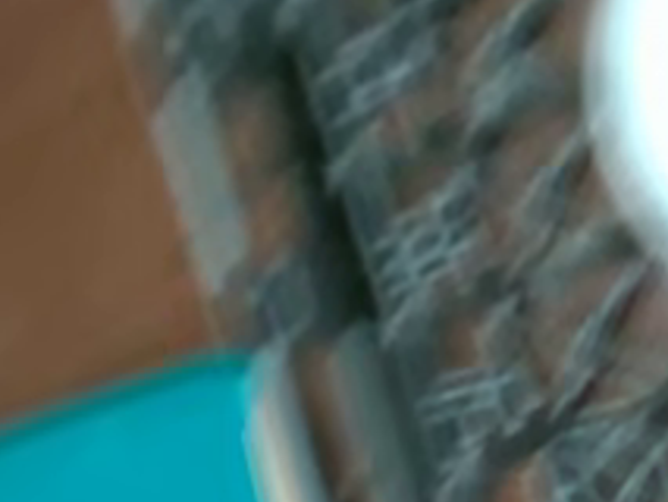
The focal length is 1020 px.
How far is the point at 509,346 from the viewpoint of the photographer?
1.258 feet

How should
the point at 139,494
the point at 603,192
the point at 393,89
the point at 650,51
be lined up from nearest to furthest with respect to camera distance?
the point at 650,51 → the point at 603,192 → the point at 393,89 → the point at 139,494

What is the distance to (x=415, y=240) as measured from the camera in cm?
40.0

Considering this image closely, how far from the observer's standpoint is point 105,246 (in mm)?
525

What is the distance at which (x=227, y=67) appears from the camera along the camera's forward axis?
0.366 m

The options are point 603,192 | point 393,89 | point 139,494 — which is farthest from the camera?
point 139,494

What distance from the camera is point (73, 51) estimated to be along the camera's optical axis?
0.531 meters

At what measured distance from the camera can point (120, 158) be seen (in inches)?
20.31

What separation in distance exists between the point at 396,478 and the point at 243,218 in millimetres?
107

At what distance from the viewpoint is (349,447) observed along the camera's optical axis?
352mm

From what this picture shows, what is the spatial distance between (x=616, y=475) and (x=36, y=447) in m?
0.333

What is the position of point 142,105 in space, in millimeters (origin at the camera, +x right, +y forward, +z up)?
(-93, 505, 70)

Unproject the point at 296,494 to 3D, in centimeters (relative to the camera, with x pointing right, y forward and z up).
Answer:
(-1.2, 33.2, -8.0)

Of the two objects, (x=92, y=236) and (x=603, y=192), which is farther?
(x=92, y=236)

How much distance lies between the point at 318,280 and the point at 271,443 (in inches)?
2.48

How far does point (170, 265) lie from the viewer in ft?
1.638

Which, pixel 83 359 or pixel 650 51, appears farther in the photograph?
pixel 83 359

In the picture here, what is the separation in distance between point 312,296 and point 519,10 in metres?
0.129

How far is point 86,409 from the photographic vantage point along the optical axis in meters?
0.531

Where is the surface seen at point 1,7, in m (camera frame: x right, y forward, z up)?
(-0.179, 0.561, 0.130)

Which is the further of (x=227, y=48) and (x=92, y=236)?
(x=92, y=236)

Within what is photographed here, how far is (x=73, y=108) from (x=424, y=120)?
21.8 cm

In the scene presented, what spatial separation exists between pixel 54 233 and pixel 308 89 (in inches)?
8.18
